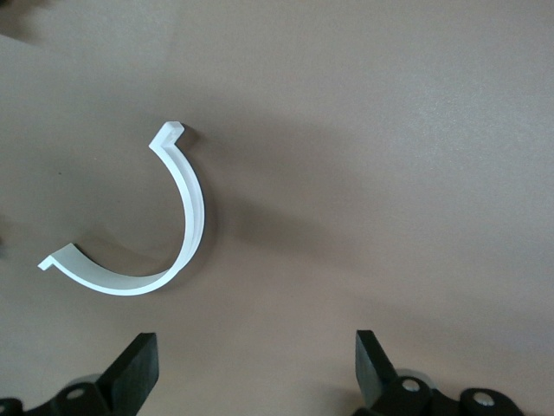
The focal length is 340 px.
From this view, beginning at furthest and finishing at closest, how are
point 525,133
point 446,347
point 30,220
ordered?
point 30,220, point 446,347, point 525,133

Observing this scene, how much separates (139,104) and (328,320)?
0.823 feet

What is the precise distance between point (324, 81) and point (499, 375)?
0.30 m

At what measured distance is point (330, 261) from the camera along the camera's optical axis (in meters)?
0.29

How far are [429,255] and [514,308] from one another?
3.35 inches

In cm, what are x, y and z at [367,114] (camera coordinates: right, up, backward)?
(6.7, 7.4, -25.6)

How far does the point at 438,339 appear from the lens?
0.973ft

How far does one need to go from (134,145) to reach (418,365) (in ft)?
1.06

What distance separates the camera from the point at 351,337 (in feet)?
1.01

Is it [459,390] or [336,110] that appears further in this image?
[459,390]

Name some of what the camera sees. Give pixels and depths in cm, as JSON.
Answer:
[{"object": "white curved strip", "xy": [187, 208], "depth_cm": 27.4}]

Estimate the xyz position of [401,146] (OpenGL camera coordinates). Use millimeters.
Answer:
(94, 50, -258)

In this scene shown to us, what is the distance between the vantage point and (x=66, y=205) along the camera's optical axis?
31.7 cm

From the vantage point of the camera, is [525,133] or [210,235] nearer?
[525,133]

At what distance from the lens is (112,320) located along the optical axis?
1.134 ft

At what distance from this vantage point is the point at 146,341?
139 mm

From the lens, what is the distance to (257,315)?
0.32 metres

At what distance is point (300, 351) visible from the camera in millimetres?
321
